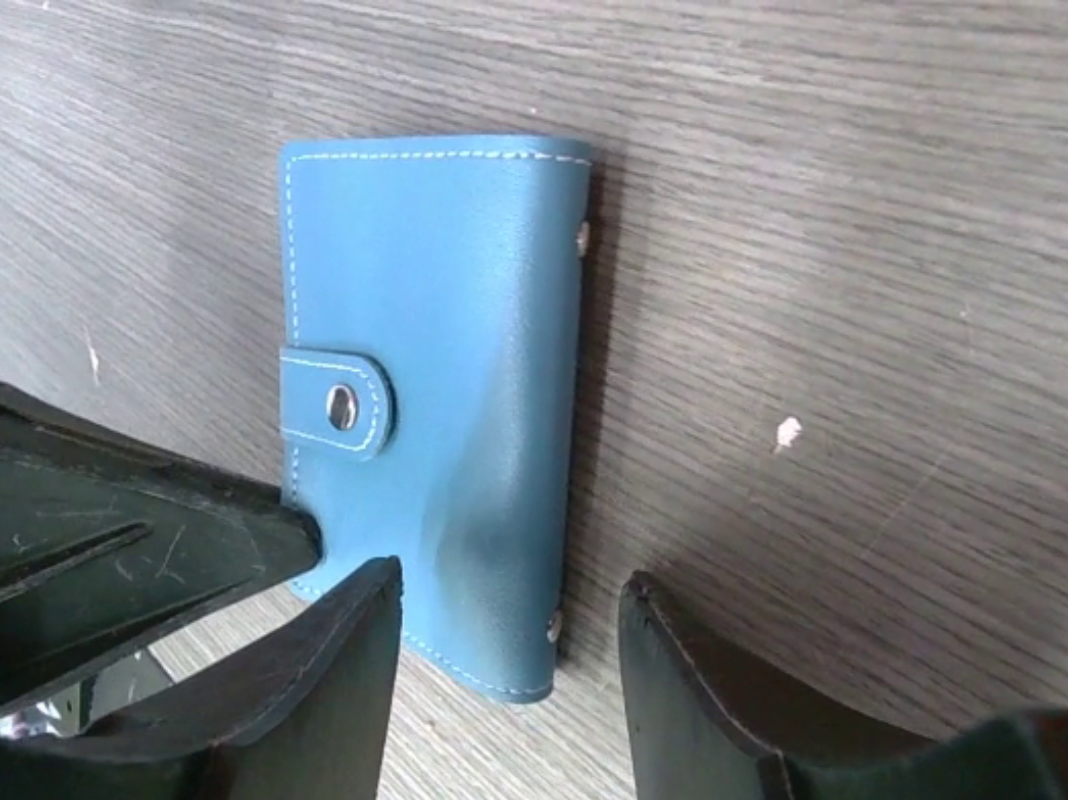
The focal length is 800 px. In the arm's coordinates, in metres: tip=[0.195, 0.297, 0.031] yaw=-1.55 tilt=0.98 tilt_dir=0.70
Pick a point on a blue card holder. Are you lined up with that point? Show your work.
Blue card holder: at (429, 245)
Going straight down, the gripper lands at: (516, 582)
Gap right in the picture ≈ -0.016 m
Gap up in the picture ≈ 0.062 m
Picture right, in the arm's axes = (cos(yaw), sin(yaw)) = (cos(-1.55), sin(-1.55)) = (0.021, -1.000)
Picture up, in the arm's axes = (-sin(yaw), cos(yaw)) = (1.000, 0.021)
Move = gap right × picture right + gap up × picture up = -0.016 × (0.021, -1.000) + 0.062 × (1.000, 0.021) = (0.062, 0.017) m
Goal = tip + move = (0.195, 0.297) + (0.062, 0.017) = (0.257, 0.314) m
Distance to move = √(0.062² + 0.017²) = 0.064 m
Lined up (within 0.02 m)? 0.064 ≥ 0.02, so no
